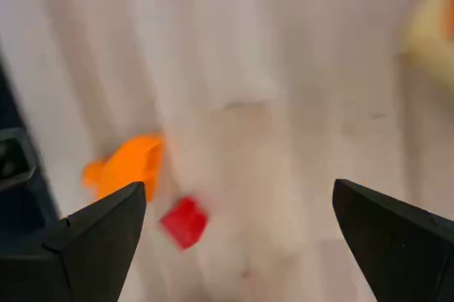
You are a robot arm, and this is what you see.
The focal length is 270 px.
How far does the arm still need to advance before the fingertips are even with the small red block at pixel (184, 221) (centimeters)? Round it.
9
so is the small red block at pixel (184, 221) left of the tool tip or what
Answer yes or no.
Yes.
